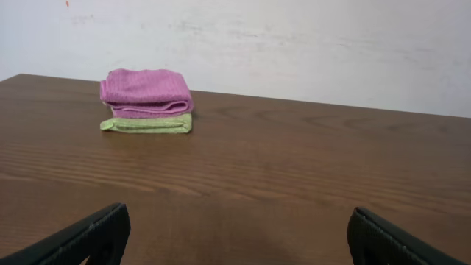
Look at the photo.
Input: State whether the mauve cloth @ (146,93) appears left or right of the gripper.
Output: left
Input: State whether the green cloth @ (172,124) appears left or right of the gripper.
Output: left
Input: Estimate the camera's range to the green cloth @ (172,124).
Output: 16.9 inches
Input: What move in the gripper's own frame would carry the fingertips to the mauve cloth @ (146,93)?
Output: left: 6.4 inches; down: 2.0 inches; forward: 13.4 inches
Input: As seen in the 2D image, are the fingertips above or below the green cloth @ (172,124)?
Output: below
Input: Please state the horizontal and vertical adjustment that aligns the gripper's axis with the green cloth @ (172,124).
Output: left: 4.6 inches; down: 4.1 inches
